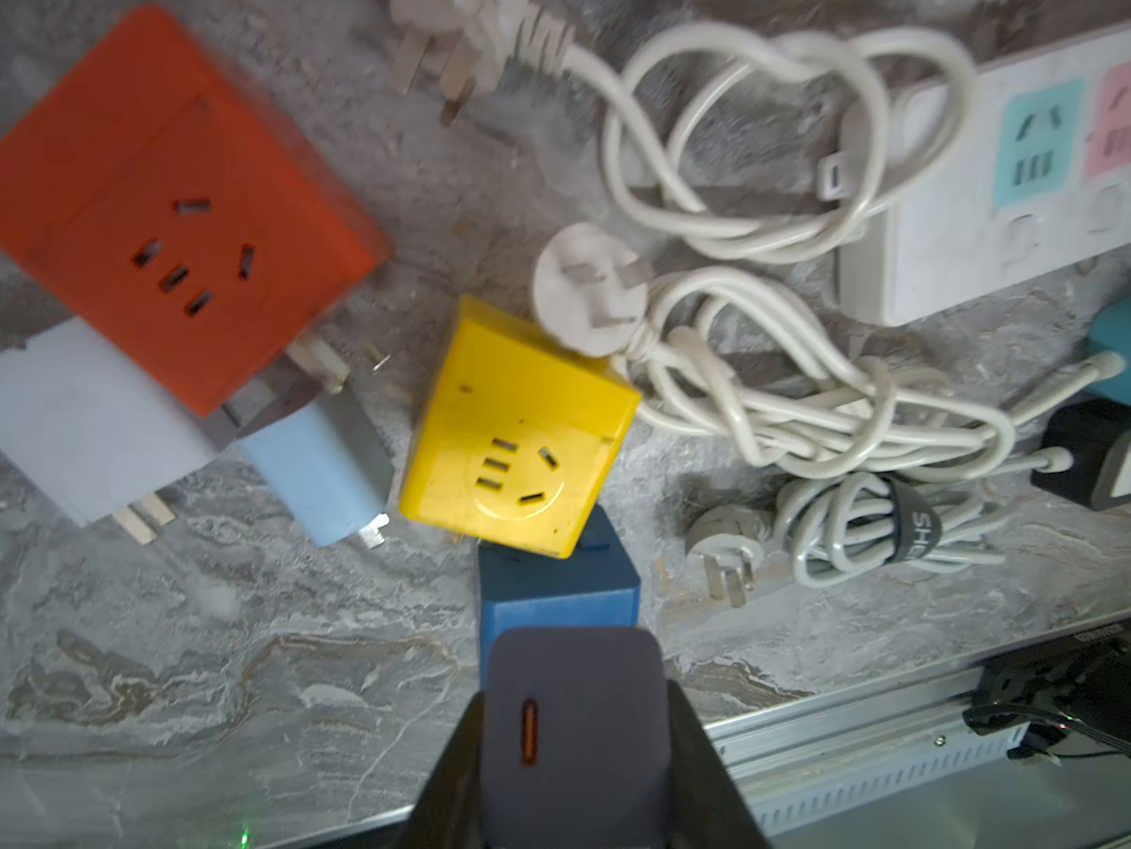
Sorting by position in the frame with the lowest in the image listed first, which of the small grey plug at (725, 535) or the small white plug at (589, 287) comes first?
the small grey plug
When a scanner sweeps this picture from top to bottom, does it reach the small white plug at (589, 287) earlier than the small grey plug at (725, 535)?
yes
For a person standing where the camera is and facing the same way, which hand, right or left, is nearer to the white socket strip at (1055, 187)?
right
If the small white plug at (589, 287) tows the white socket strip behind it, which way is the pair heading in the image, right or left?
left
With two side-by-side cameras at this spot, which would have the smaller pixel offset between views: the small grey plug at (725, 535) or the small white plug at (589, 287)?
the small grey plug
